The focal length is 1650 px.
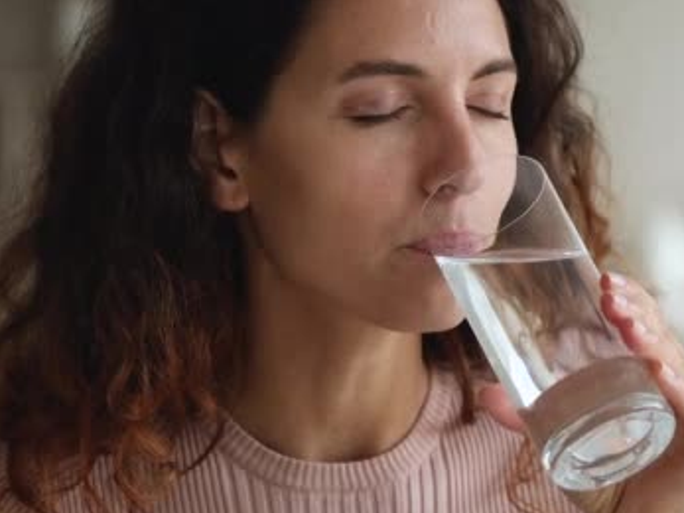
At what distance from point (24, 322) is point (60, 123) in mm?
171

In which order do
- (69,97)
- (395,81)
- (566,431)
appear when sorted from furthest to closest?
(69,97)
(395,81)
(566,431)

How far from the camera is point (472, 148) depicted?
113 centimetres

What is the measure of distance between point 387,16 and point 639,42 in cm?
392

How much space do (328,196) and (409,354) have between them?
0.25 meters

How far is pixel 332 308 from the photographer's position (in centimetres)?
130

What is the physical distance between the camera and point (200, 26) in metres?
1.26

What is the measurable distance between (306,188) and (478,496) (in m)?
0.35

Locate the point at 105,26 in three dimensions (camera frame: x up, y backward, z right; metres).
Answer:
(0.19, -1.36, -0.20)

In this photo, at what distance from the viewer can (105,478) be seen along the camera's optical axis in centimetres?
132

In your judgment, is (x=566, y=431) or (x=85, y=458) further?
(x=85, y=458)

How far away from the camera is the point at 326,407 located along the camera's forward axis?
1.35 meters

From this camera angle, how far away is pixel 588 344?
39.0 inches

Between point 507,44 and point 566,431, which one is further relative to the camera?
point 507,44

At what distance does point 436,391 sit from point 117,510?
29 centimetres

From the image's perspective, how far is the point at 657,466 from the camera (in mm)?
1195

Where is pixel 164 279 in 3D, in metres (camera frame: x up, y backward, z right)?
(-0.02, -1.33, -0.14)

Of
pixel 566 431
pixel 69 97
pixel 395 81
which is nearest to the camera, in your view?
pixel 566 431

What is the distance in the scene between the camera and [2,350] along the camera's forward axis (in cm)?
141

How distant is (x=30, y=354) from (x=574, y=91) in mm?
537

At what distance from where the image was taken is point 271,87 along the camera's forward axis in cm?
121

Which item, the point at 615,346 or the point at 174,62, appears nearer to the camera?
the point at 615,346

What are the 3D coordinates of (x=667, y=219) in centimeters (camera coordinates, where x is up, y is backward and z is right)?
(10, -473, 93)
